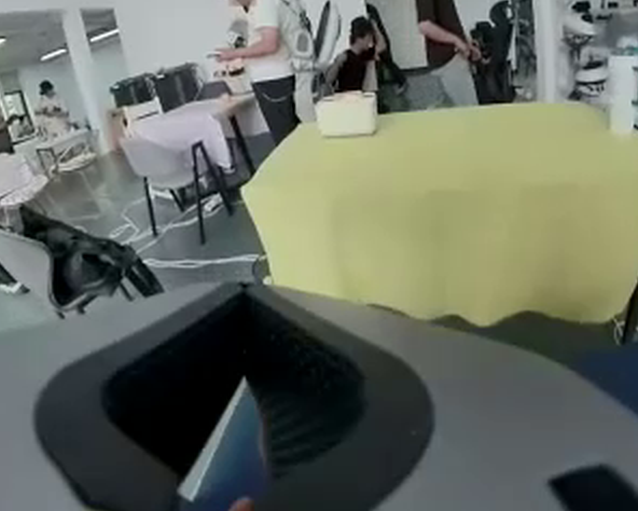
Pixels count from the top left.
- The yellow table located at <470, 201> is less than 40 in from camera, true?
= Yep
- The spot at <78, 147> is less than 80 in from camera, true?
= Nope
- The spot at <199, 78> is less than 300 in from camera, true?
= Yep
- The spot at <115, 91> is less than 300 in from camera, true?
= Yep
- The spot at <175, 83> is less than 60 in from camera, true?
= Nope
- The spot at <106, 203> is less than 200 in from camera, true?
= Yep
